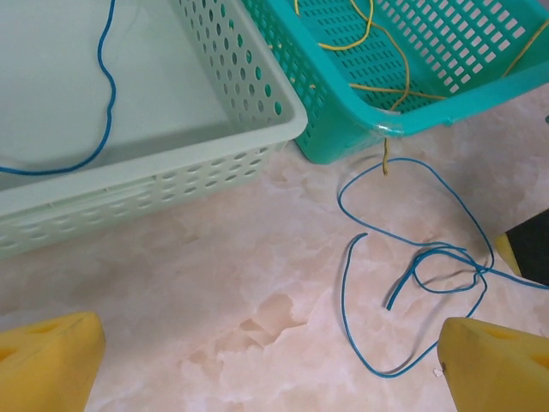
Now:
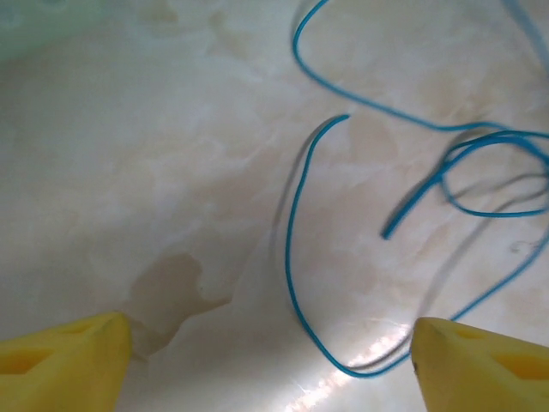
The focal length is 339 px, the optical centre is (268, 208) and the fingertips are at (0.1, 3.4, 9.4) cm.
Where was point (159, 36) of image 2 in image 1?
[277, 187]
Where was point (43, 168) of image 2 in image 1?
[222, 242]
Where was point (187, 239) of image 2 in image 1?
[287, 287]
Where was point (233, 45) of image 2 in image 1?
[312, 194]
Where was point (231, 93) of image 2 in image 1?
[310, 217]
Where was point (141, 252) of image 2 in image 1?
[264, 290]
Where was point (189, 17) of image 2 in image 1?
[292, 180]
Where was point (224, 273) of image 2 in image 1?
[304, 308]
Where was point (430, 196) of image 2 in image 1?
[409, 281]
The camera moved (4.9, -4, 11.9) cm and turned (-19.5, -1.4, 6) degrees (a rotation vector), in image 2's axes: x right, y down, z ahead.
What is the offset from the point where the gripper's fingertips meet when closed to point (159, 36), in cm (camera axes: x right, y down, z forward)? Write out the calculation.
In image 1: (277, 187)
Lens distortion: small
Without the rotation = (277, 187) rotated by (19.5, 1.4, -6) degrees = (278, 63)
Parallax in x = 278 − 159 = 119 px
Pixels from centre = 278 − 268 = 10 px
Depth = (focal length × move right − pixels from centre × move ahead) ÷ parallax = (339 × 4.9 − 10 × 11.9) ÷ 119 = (1661.1 − 119) ÷ 119 = 1542.1 ÷ 119 = 13.0 cm
Right of the camera = (x − centre x) × depth ÷ focal length = (159 − 268) × 13.0 ÷ 339 = -4.2 cm
Down from the camera = (y − centre y) × depth ÷ focal length = (36 − 208) × 13.0 ÷ 339 = -6.6 cm
From the fingertips = (right, down, depth) − fingertips = (-4.2, -6.6, 13.0) − (0.1, 3.4, 9.4) = (-4.3, -10.0, 3.6) cm
Between the fingers? no
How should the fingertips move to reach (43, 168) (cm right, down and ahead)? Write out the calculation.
In image 1: (222, 242)
Lens distortion: small
Without the rotation = (222, 242) rotated by (19.5, 1.4, -6) degrees = (227, 130)
Parallax in x = 227 − 43 = 184 px
Pixels from centre = 227 − 268 = -41 px
Depth = (focal length × move right − pixels from centre × move ahead) ÷ parallax = (339 × 4.9 − (-41) × 11.9) ÷ 184 = (1661.1 − (-487.9)) ÷ 184 = 2149 ÷ 184 = 11.7 cm
Right of the camera = (x − centre x) × depth ÷ focal length = (43 − 268) × 11.7 ÷ 339 = -7.8 cm
Down from the camera = (y − centre y) × depth ÷ focal length = (168 − 208) × 11.7 ÷ 339 = -1.4 cm
From the fingertips = (right, down, depth) − fingertips = (-7.8, -1.4, 11.7) − (0.1, 3.4, 9.4) = (-7.9, -4.8, 2.3) cm
Between the fingers? no
